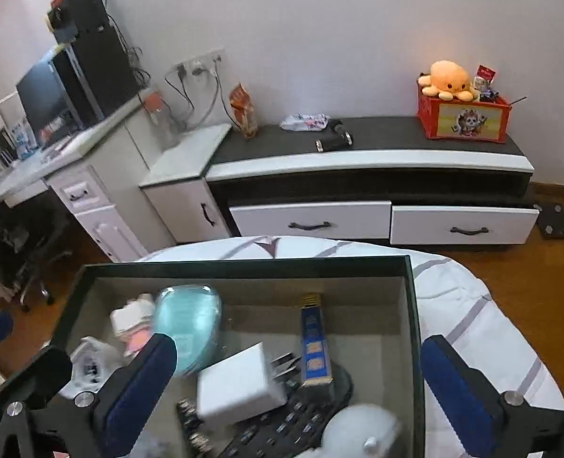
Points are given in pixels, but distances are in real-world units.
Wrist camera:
[INFO] spatial distance the spot at 108,205 to the spot at 462,279: 109.5 cm.
[INFO] lens-to-spot at 108,205 distance: 94.6 cm.
[INFO] camera proximity the spot at 186,316 vs the spot at 145,87: The spot at 186,316.
[INFO] the spot at 470,296 camera depth: 18.8 cm.
[INFO] the spot at 350,335 depth from viewpoint: 19.0 cm.
